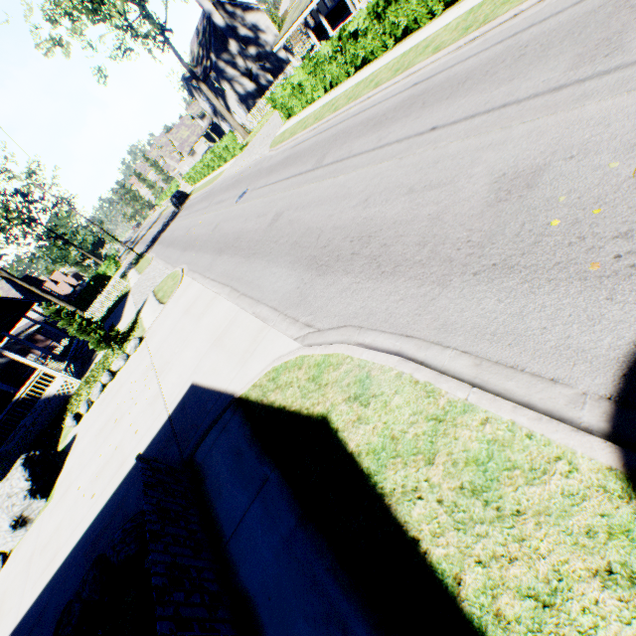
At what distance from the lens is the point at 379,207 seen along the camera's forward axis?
6.66 m

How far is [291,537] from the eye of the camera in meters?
3.59

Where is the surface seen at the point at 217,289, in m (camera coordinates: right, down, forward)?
(-3.46, -0.97, 10.91)

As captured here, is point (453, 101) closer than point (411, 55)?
Yes

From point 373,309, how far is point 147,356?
10.4 meters

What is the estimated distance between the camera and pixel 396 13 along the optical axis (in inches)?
477

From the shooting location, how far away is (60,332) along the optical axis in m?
23.4

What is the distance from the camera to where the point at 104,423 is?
10961mm

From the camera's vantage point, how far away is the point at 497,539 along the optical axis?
241 cm

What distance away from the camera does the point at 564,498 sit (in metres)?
2.29

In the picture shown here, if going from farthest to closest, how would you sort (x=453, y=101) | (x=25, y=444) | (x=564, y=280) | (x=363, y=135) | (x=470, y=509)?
(x=25, y=444) → (x=363, y=135) → (x=453, y=101) → (x=564, y=280) → (x=470, y=509)

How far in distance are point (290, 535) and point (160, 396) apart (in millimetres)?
6749

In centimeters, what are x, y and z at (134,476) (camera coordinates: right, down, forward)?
(-417, 360, 723)

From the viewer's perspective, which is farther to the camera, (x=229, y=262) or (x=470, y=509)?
(x=229, y=262)

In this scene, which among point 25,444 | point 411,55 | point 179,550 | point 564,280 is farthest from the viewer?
point 25,444

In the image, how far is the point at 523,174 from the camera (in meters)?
4.48

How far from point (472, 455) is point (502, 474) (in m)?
0.27

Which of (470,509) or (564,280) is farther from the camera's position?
(564,280)

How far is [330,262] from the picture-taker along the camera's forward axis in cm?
671

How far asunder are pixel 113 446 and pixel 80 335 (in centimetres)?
847

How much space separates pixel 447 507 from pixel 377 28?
16.9 m

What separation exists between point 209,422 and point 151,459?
1205mm

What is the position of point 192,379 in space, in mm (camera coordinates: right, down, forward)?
(-3178, 1545, 8039)
